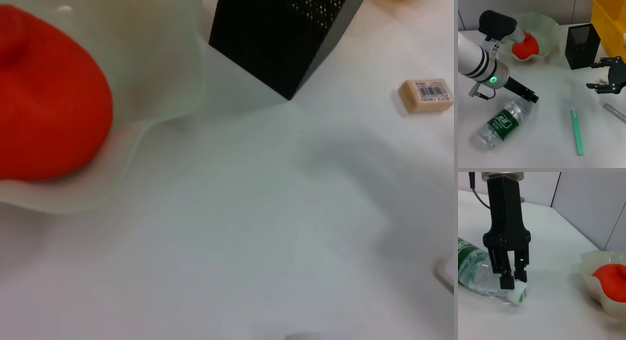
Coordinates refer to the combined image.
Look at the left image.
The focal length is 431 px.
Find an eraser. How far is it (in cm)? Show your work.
Pixel: (426, 96)
Edges: (424, 79), (426, 113)
Size in pixels = √((426 - 424)² + (113 - 79)²) = 34 px
Physical size ≈ 2.4 cm
Distance = focal length · physical size / size in pixels = 431 · 2.4 / 34 = 30.4 cm
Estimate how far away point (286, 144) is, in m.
0.276
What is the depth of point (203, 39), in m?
0.303
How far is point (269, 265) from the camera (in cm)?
23.8
